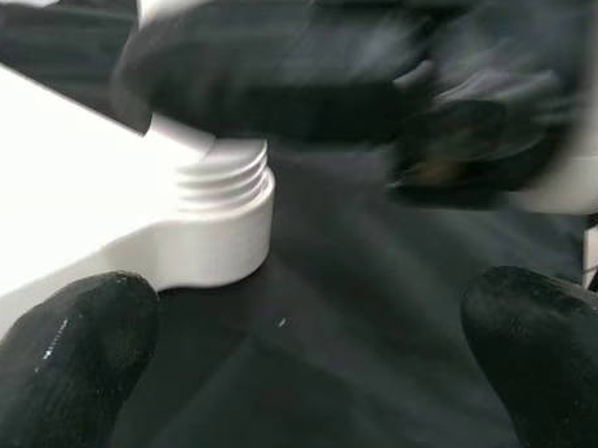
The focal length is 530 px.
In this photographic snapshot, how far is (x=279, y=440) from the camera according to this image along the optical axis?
0.159 metres

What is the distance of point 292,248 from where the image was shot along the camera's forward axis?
0.241 m

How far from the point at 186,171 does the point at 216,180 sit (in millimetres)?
12

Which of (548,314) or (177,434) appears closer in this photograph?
(548,314)

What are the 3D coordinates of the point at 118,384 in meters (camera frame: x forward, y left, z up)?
(0.076, 0.027, -0.024)

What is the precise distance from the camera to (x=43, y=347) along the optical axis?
6.4 cm

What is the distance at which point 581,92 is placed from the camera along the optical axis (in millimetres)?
107

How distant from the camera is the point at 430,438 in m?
0.163

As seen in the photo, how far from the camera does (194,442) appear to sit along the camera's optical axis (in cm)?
15.6

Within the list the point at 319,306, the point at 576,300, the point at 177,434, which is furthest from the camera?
the point at 319,306

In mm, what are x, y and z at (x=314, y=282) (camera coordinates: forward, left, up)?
(223, -6, -25)

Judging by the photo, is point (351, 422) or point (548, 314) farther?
point (351, 422)

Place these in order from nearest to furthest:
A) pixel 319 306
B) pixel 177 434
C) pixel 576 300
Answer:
1. pixel 576 300
2. pixel 177 434
3. pixel 319 306

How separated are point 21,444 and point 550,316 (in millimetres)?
72

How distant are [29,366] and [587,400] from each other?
0.071 meters

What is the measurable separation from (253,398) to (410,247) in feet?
0.369

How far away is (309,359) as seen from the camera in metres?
0.187

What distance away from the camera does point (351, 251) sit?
0.243 m

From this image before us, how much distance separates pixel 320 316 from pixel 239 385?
0.046 m

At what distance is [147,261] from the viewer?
0.203 m

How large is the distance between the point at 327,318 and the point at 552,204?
0.105 m

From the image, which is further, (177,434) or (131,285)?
(177,434)

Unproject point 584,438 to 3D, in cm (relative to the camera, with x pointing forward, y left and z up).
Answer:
(7.0, -3.8, -2.8)
